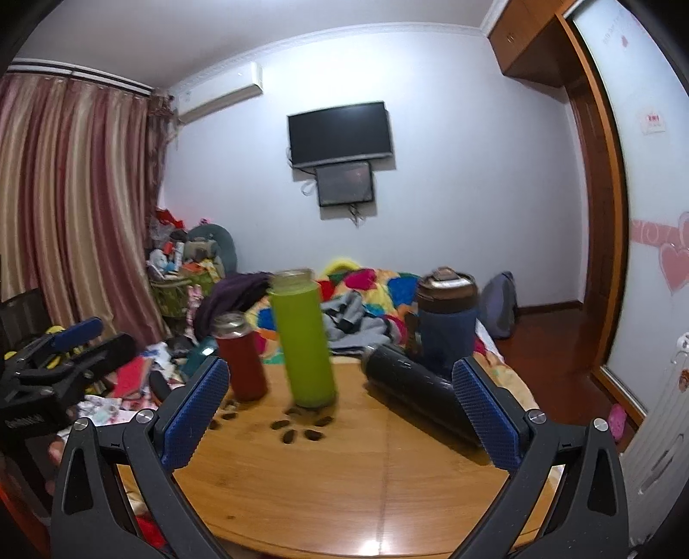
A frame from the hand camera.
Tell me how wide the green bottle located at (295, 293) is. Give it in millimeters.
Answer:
57 mm
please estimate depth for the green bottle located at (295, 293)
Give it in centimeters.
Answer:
29.8 cm
